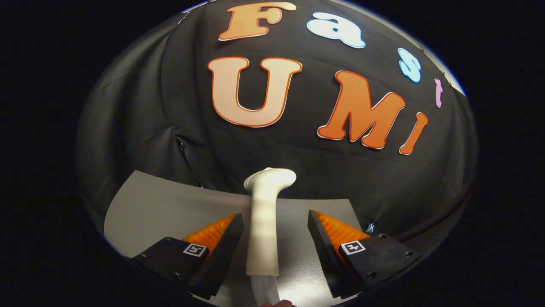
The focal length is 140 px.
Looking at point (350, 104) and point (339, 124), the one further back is point (339, 124).
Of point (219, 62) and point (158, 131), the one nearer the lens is point (219, 62).
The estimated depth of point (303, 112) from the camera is 50.1cm.
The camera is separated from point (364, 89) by 37.7cm.
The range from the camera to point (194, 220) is 18.7cm.
